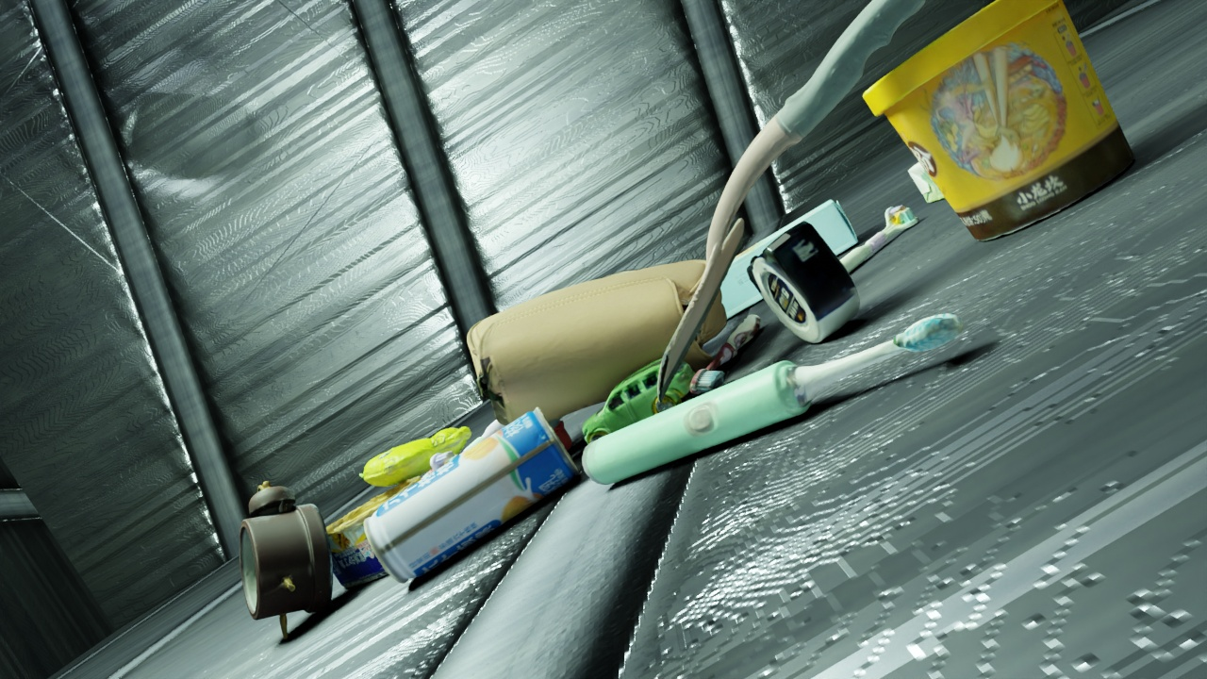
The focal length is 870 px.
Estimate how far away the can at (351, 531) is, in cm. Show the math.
Edge pixels: (326, 533), (419, 478)
Actual span across the view ≈ 8.7 cm
Span in pixels = sqrt((419 - 326)^2 + (533 - 478)^2) = 108 px
Distance = focal length * actual span / span in pixels = 870 * 8.7 / 108 = 70.1 cm
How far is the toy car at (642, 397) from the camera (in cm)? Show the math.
Edge pixels: (584, 422), (695, 371)
Actual span across the view ≈ 8.4 cm
Span in pixels = sqrt((695 - 584)^2 + (422 - 371)^2) = 122 px
Distance = focal length * actual span / span in pixels = 870 * 8.4 / 122 = 59.9 cm
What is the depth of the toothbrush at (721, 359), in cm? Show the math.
Edge pixels: (760, 319), (690, 396)
Actual span across the view ≈ 7.6 cm
Span in pixels = sqrt((760 - 690)^2 + (396 - 319)^2) = 104 px
Distance = focal length * actual span / span in pixels = 870 * 7.6 / 104 = 63.6 cm
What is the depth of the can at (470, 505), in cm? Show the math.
Edge pixels: (375, 556), (557, 436)
Actual span across the view ≈ 14.2 cm
Span in pixels = sqrt((557 - 375)^2 + (556 - 436)^2) = 218 px
Distance = focal length * actual span / span in pixels = 870 * 14.2 / 218 = 56.7 cm
